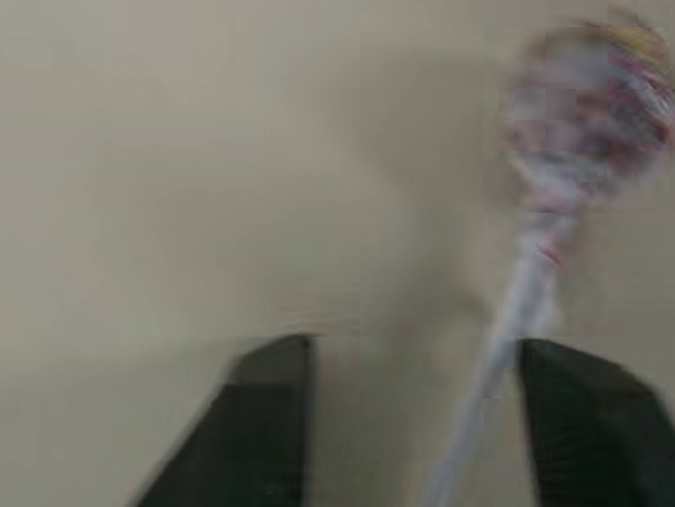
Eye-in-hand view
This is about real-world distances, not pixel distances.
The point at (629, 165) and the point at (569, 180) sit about eight millimetres from each other.
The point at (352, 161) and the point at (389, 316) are twenty-three millimetres apart.
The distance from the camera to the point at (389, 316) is one hundred six millimetres.
